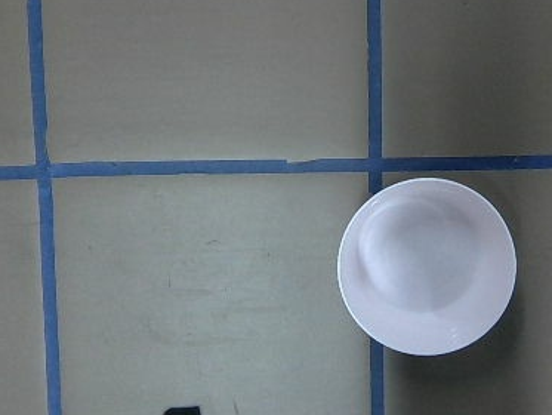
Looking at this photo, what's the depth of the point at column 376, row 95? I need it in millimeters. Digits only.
479
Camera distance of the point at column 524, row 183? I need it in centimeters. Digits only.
47.5
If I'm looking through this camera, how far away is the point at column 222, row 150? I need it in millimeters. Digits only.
497
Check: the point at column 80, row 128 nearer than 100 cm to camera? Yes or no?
Yes.
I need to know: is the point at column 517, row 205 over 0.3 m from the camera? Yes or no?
Yes.
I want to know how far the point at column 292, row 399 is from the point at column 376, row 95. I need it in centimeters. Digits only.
23.1
